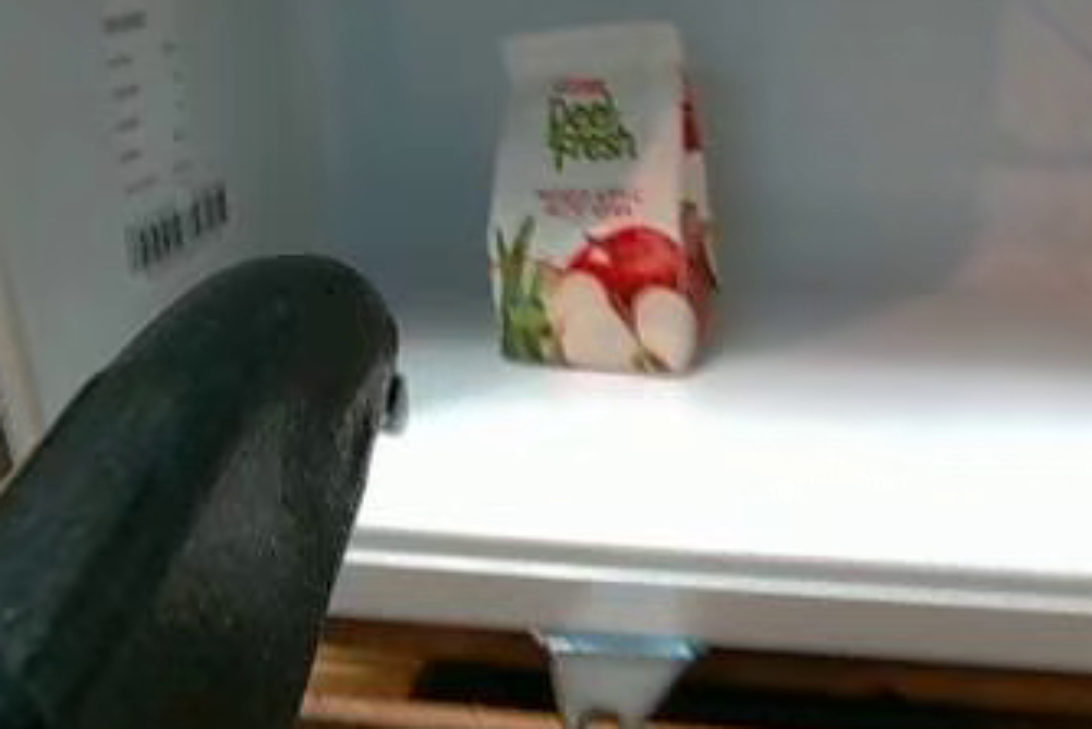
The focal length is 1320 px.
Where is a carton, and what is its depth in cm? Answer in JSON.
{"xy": [596, 197], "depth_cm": 45.4}
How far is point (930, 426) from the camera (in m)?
0.434
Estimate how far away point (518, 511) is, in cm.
39.5
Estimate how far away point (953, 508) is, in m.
0.395
